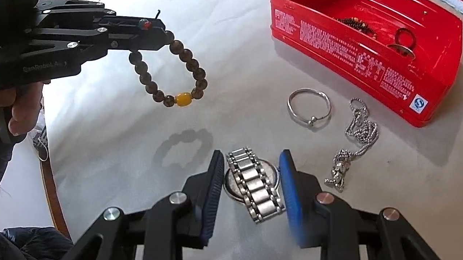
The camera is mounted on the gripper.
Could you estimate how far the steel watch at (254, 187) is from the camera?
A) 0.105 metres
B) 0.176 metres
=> A
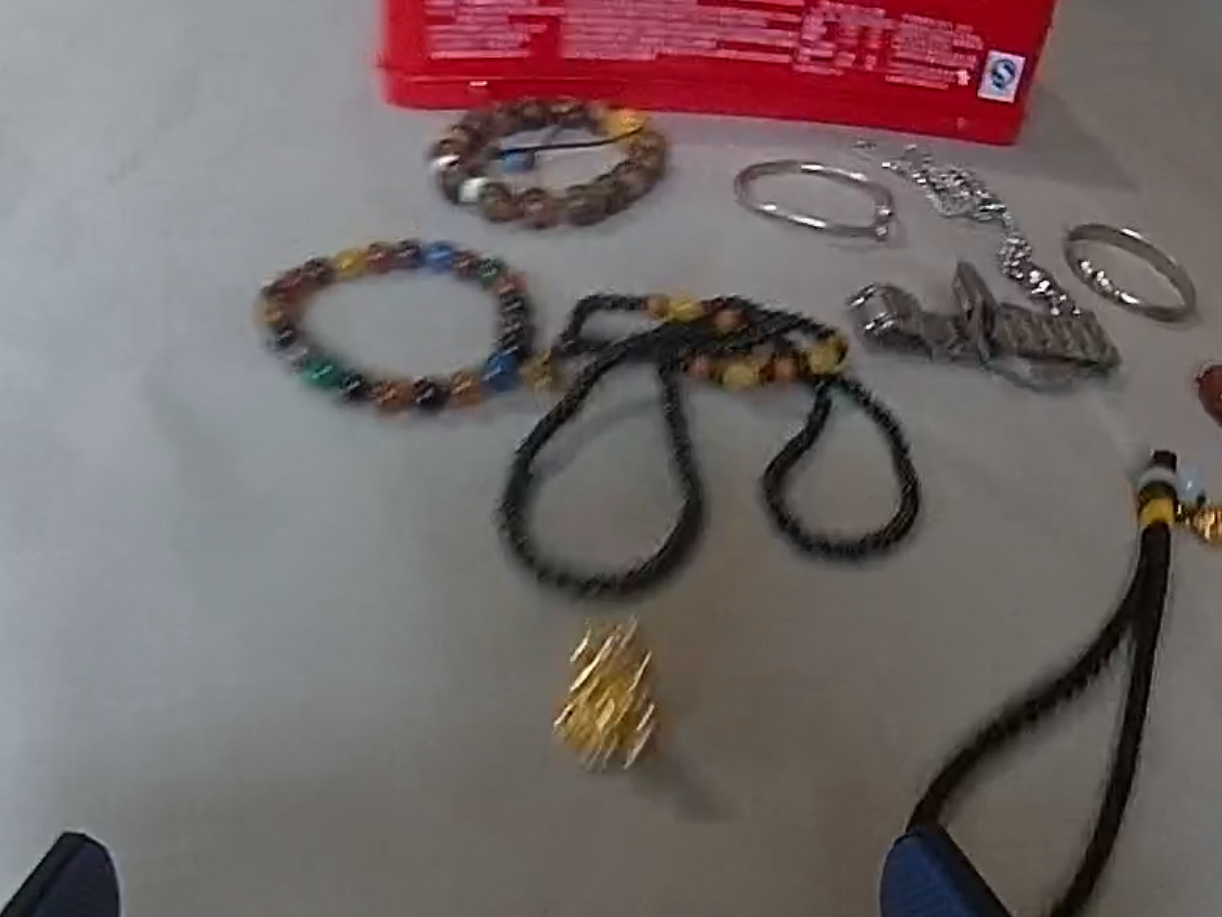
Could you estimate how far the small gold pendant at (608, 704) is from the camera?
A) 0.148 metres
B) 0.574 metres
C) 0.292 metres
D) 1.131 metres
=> A
